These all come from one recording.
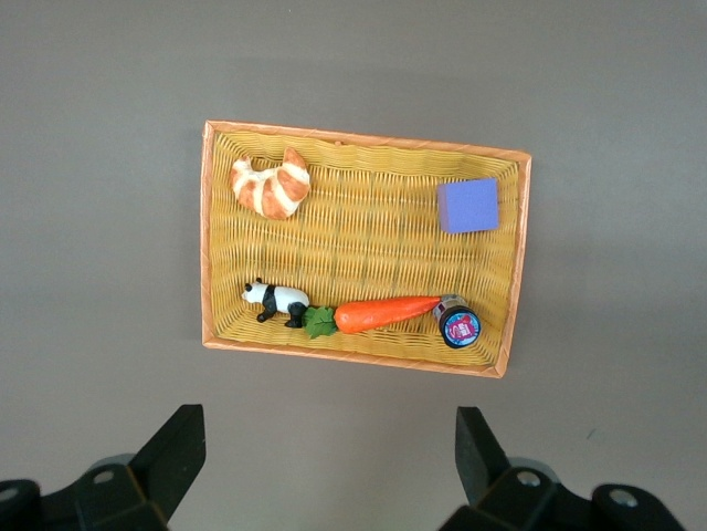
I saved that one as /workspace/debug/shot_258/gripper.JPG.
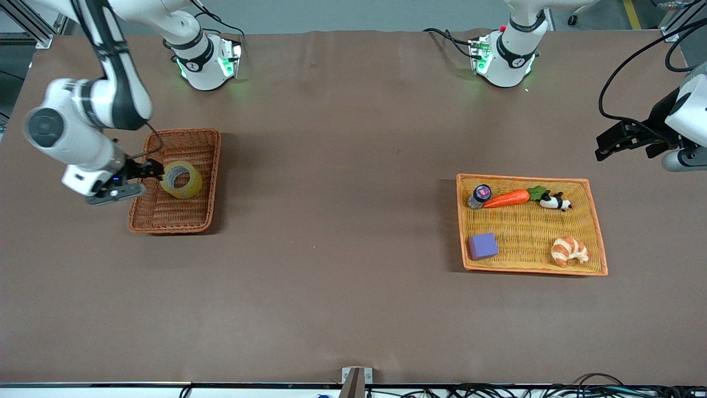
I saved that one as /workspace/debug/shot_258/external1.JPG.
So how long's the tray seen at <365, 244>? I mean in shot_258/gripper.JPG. 0.397 m
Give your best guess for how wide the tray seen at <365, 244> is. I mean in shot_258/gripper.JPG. 0.277 m
